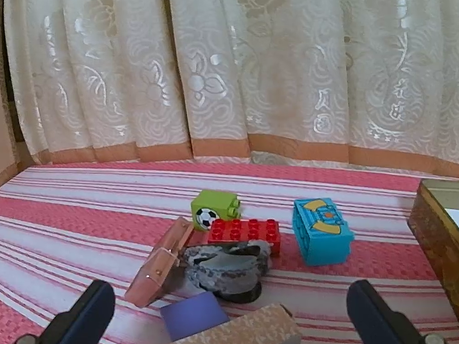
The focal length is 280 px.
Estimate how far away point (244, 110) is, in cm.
40.8
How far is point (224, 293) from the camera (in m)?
0.196
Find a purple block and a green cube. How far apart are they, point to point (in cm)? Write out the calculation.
Purple block: pixel (185, 318), depth ≈ 16.9 cm
Green cube: pixel (210, 206), depth ≈ 26.8 cm
Offset across the image ≈ 7.2 cm
Depth offset = 26.8 − 16.9 = 9.9 cm
Straight-line distance = √(offset across the image² + depth offset²) = √(7.2² + 9.9²) = 12.2 cm
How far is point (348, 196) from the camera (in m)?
0.331
